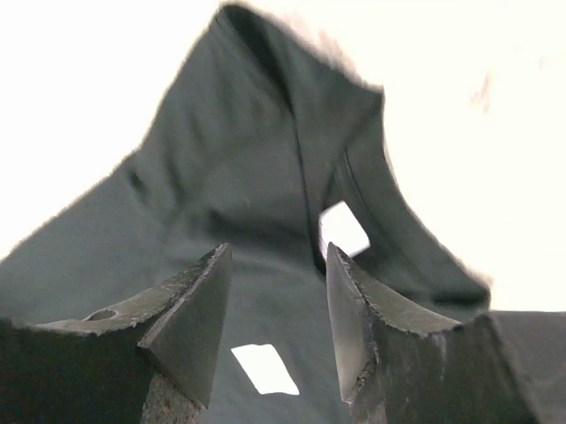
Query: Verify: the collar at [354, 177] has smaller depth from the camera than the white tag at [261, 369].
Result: Yes
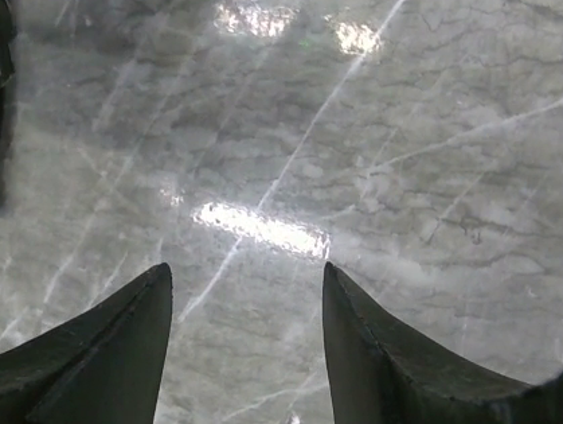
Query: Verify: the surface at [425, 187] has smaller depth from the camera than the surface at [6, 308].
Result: Yes
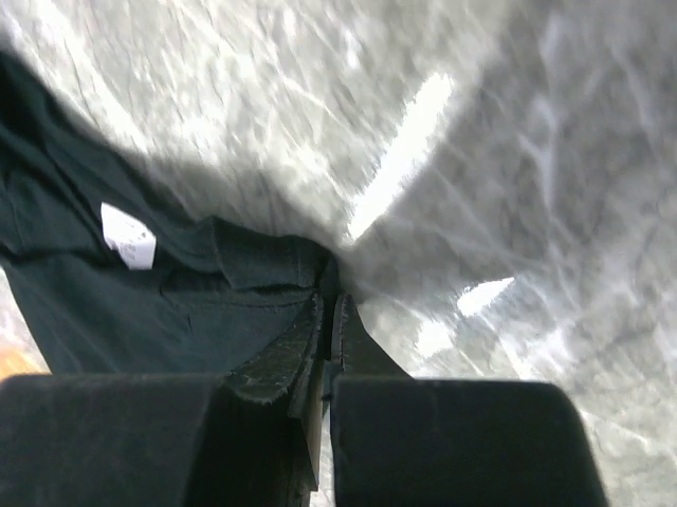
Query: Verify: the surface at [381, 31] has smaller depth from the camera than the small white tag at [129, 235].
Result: Yes
